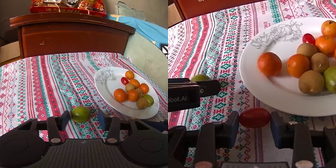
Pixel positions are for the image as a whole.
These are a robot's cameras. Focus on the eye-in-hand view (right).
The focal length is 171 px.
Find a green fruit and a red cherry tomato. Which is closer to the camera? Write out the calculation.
Green fruit: pixel (335, 79), depth ≈ 16.5 cm
Red cherry tomato: pixel (255, 120), depth ≈ 13.0 cm
Comparison: 13.0 < 16.5
Answer: red cherry tomato
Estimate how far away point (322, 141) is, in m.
0.083
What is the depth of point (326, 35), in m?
0.221
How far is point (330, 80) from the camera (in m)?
0.169
